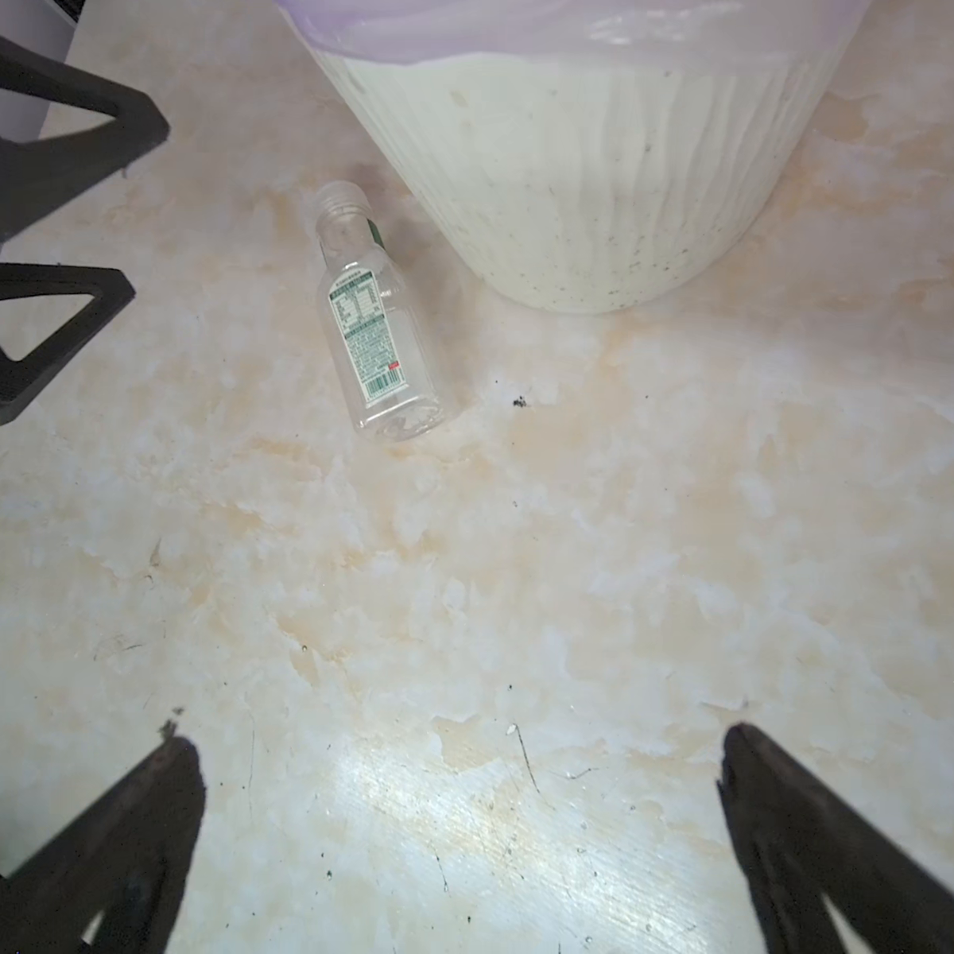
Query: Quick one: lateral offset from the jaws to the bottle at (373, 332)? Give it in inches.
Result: Left by 1.8 in.
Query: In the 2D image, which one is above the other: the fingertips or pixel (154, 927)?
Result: The fingertips.
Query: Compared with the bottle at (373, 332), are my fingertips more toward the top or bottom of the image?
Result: Bottom.
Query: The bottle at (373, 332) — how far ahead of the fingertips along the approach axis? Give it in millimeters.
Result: 241 mm.
